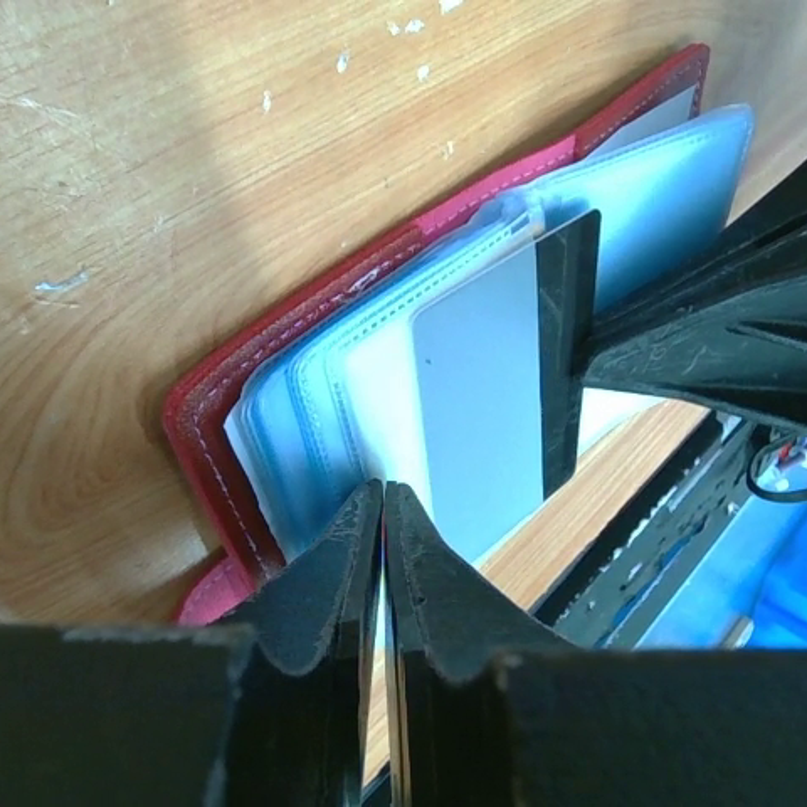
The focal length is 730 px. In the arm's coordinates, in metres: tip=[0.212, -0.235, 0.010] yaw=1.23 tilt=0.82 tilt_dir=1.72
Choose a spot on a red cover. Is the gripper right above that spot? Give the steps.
Red cover: pixel (205, 394)
Where the gripper would land: (351, 477)
Offset right in the picture ≈ -0.035 m
Offset up in the picture ≈ 0.036 m
Picture right, in the arm's axes = (cos(yaw), sin(yaw)) = (cos(1.23), sin(1.23)) = (0.334, 0.942)
Picture up, in the arm's axes = (-sin(yaw), cos(yaw)) = (-0.942, 0.334)
Move = offset right × picture right + offset up × picture up = -0.035 × (0.334, 0.942) + 0.036 × (-0.942, 0.334) = (-0.046, -0.021) m
New position = tip + move = (0.212, -0.235) + (-0.046, -0.021) = (0.166, -0.256) m
Distance to move = √((-0.046)² + (-0.021)²) = 0.051 m
Lined up (within 0.02 m)? 0.051 ≥ 0.02, so no
